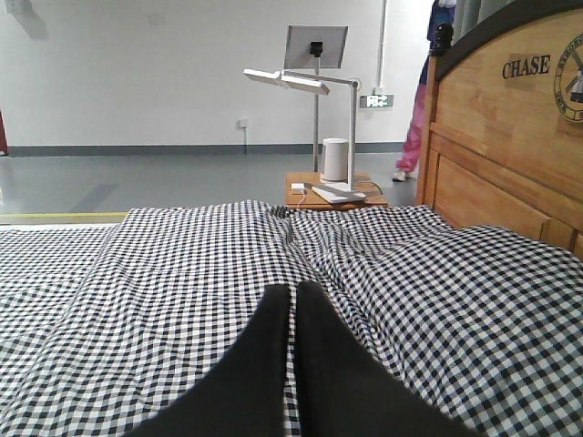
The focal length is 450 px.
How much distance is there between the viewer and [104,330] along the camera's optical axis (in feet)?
2.71

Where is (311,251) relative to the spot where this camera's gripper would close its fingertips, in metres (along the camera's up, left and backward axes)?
(-0.095, -0.049, -1.089)

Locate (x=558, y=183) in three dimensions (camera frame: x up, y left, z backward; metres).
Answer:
(0.043, -0.509, -0.872)

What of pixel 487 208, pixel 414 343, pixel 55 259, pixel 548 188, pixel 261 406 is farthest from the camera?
pixel 55 259

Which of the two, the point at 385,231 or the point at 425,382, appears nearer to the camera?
the point at 425,382

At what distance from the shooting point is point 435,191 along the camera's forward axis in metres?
1.50

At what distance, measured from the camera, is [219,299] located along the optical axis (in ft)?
2.93

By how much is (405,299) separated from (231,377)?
0.79 meters

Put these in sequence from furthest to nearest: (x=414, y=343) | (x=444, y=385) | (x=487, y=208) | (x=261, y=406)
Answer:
1. (x=487, y=208)
2. (x=414, y=343)
3. (x=444, y=385)
4. (x=261, y=406)

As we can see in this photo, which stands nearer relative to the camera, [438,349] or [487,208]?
[438,349]

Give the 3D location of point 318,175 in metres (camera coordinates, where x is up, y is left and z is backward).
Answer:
(0.143, -0.121, -2.123)

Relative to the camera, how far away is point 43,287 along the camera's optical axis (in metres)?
1.13

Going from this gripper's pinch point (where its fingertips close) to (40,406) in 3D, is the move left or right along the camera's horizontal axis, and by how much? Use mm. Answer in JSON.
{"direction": "left", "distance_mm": 352}

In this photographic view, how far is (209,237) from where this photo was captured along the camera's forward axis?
3.946ft

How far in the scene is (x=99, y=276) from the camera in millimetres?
1018

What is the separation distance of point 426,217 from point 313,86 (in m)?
0.57

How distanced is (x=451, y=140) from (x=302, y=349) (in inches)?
53.87

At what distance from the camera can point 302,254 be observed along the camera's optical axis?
117.4cm

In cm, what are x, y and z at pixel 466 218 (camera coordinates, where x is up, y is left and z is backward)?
(-3.8, -49.3, -128.3)

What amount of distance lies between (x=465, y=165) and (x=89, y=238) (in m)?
1.16

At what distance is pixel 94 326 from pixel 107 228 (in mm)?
744

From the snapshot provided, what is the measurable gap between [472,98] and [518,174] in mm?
304

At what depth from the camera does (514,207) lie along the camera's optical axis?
103.7 centimetres

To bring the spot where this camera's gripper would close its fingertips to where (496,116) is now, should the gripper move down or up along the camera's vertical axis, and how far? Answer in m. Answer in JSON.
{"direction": "up", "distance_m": 0.246}

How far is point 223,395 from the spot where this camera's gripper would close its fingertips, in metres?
0.06

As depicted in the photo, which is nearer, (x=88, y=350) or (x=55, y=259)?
(x=88, y=350)

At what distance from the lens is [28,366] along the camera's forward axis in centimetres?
84.7
